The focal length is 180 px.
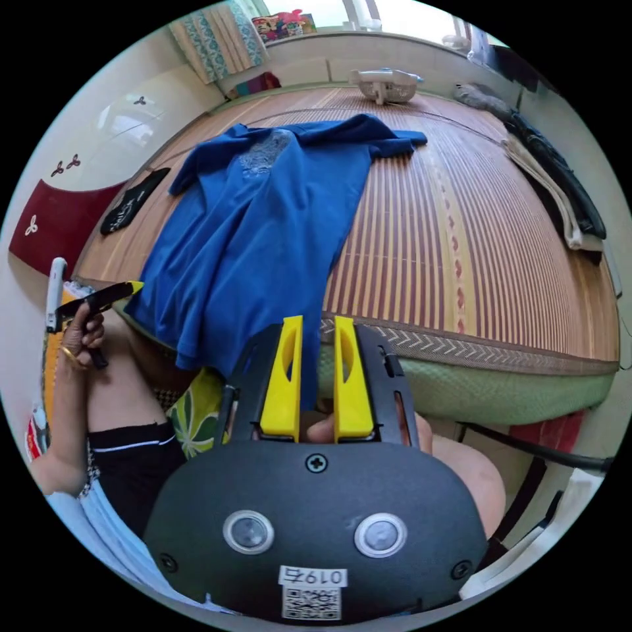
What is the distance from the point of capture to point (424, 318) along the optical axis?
248 millimetres

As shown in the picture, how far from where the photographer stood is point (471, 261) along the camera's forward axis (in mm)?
252

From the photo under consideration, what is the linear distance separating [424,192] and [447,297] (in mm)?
243

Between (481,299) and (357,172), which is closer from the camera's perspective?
(481,299)

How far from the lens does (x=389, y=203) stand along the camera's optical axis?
31.0 cm

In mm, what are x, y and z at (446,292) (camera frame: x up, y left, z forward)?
(42, -198, 250)

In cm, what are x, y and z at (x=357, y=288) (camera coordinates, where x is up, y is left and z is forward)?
(4.8, -5.7, 27.8)

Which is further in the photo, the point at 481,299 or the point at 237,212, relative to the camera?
the point at 237,212

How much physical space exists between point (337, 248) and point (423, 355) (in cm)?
21.5

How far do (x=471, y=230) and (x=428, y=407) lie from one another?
0.34 meters

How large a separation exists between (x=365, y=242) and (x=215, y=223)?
342 millimetres

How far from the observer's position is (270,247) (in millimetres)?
309

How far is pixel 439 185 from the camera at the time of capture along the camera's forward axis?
0.30m

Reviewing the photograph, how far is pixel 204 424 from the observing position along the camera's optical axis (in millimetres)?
412

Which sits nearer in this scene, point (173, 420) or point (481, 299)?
point (481, 299)

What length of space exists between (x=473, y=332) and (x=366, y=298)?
17.9 centimetres

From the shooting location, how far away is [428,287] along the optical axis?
258 mm

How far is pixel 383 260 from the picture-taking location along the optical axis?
0.28 metres

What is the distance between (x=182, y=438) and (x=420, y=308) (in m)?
0.71

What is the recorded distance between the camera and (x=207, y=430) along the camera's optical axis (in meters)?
0.41

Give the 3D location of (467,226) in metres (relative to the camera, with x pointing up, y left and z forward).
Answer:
(0.184, -0.291, 0.267)
